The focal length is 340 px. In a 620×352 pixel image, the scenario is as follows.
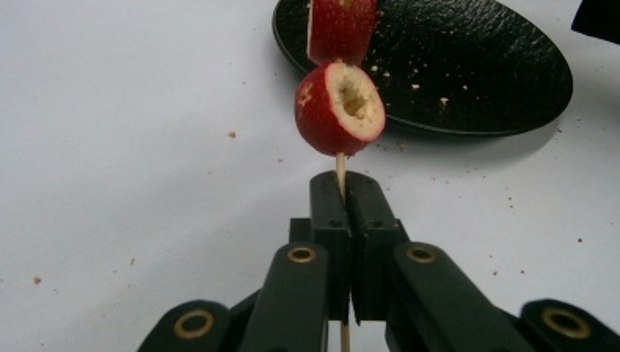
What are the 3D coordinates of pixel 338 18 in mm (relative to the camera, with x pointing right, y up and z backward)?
(8, 44, -95)

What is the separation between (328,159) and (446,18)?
7.49 inches

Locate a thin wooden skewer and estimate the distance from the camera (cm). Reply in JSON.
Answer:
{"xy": [339, 161], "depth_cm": 9.9}

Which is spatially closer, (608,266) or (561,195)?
(608,266)

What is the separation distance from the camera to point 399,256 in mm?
70

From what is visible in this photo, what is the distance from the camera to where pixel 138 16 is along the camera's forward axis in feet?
0.85

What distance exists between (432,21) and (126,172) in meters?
0.26

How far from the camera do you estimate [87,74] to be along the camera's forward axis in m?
0.21

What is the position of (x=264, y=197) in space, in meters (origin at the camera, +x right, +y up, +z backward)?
(-0.022, -0.010, -0.167)

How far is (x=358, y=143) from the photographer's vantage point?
0.09 metres

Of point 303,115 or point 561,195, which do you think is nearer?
point 303,115

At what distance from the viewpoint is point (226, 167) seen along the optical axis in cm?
17.7

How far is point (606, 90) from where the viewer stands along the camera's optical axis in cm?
26.5

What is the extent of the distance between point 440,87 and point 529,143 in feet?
0.22

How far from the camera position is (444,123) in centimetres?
18.7

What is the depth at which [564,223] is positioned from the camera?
17.7 cm

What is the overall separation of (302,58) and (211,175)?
93 millimetres
